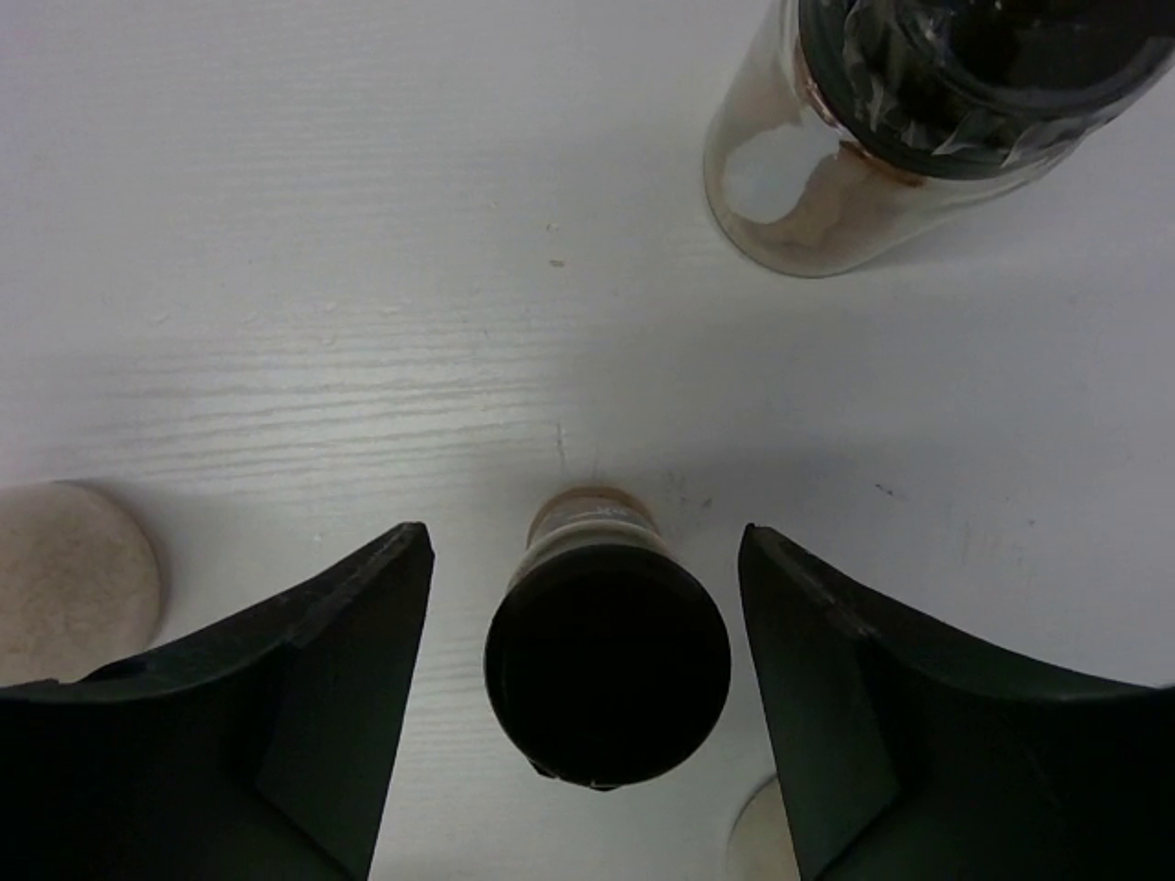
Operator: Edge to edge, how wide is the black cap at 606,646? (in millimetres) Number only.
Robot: 39
